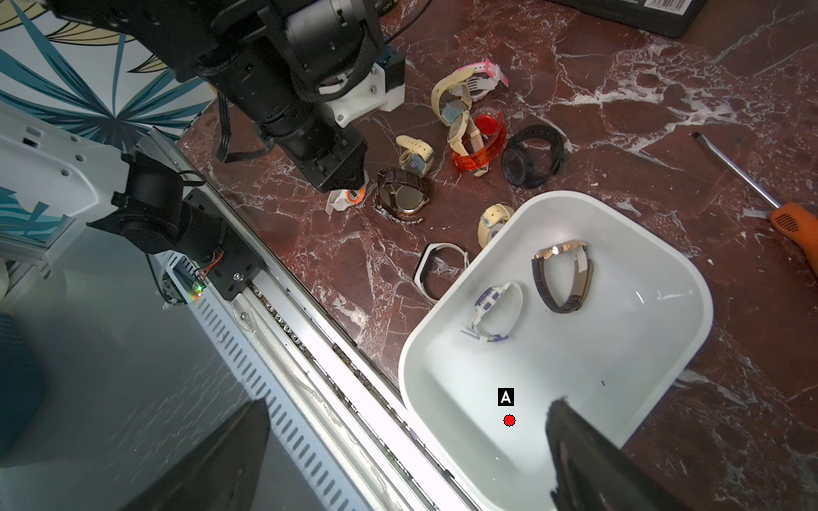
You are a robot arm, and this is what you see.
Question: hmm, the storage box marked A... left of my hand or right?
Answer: right

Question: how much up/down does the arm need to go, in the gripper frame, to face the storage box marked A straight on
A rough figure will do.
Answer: 18 centimeters down

